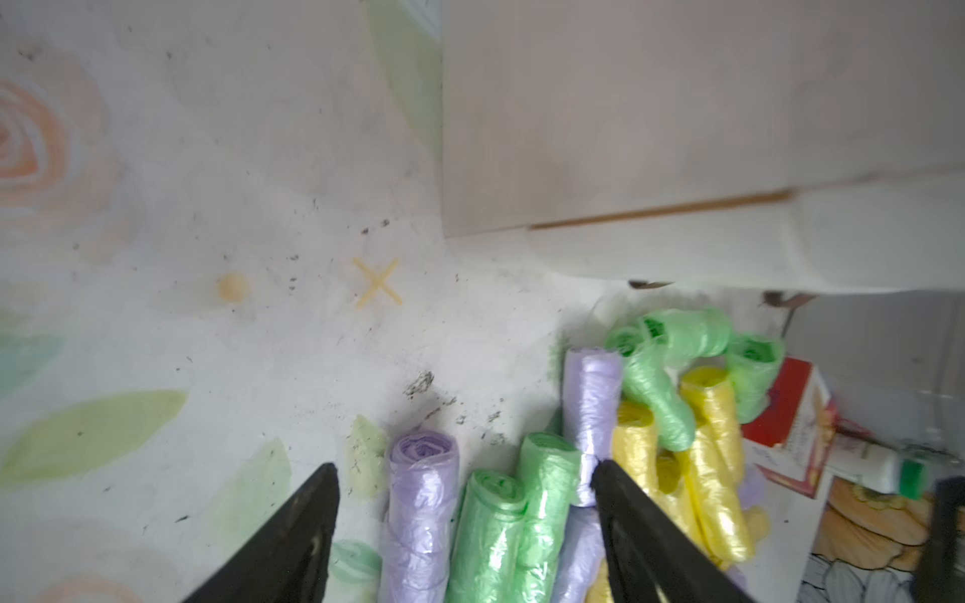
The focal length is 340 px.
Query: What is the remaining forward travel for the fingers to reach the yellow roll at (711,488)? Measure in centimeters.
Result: 12.3 centimeters
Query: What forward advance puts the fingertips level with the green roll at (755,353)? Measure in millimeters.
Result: 181 millimeters
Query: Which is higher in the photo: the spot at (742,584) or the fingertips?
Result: The fingertips
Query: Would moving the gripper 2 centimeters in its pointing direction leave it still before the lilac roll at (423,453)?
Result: Yes
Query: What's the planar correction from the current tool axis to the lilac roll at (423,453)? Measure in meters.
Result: Left 0.026 meters, then down 0.064 meters
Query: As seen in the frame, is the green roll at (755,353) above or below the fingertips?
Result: Above
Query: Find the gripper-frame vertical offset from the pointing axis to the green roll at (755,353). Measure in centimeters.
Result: Down 9.1 centimeters
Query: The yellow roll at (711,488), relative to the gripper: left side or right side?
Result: Right
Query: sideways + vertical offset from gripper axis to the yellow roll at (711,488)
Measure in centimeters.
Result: Right 20.3 centimeters, then down 18.1 centimeters
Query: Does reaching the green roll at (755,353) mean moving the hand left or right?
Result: Right
